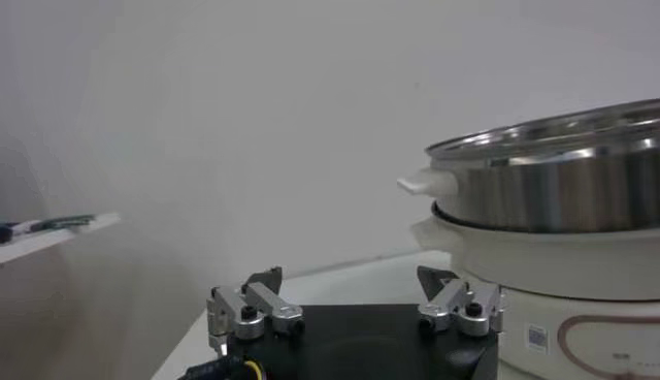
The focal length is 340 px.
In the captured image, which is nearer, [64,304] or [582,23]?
[582,23]

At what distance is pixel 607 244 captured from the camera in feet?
0.785

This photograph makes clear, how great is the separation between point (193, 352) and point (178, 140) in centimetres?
39.6

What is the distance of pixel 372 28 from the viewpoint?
2.062 ft

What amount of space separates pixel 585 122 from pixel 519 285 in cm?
29.3

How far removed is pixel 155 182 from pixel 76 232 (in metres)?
0.221

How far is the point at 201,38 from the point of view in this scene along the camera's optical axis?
25.26 inches

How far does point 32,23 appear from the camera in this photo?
2.117 feet

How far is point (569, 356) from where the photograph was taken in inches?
10.45

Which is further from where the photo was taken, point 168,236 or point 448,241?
point 168,236

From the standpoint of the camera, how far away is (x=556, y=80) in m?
0.631

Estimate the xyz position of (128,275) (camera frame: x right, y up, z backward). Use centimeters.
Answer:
(-43.7, -17.5, -71.8)

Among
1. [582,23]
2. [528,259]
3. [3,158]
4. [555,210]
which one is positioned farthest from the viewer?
[3,158]

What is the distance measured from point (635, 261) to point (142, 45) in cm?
78.4

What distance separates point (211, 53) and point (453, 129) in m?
0.486

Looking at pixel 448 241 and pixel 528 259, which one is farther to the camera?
pixel 448 241

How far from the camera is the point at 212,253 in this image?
27.82 inches

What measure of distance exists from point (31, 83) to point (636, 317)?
3.173 ft

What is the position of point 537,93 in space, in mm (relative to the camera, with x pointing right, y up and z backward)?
(388, 188, -637)

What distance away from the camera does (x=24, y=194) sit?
2.284 feet

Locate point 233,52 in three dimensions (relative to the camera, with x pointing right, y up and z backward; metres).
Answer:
(-0.190, 0.268, -0.644)

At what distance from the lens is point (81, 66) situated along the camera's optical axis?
2.150 ft

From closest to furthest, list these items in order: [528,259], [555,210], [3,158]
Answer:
1. [555,210]
2. [528,259]
3. [3,158]
